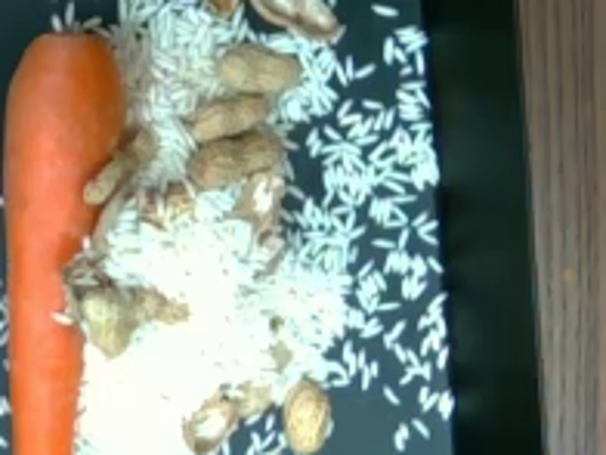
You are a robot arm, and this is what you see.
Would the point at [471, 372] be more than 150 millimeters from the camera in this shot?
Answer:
yes
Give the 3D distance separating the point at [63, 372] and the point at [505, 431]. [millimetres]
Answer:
around 130 millimeters
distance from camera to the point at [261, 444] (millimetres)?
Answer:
around 299 millimeters
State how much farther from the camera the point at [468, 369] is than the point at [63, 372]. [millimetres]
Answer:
around 41 millimeters
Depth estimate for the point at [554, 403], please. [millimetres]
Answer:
around 317 millimeters
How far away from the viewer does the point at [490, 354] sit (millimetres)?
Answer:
around 308 millimeters
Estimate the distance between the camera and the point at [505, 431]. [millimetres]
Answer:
around 312 millimeters
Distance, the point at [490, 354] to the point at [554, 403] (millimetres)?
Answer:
around 26 millimeters
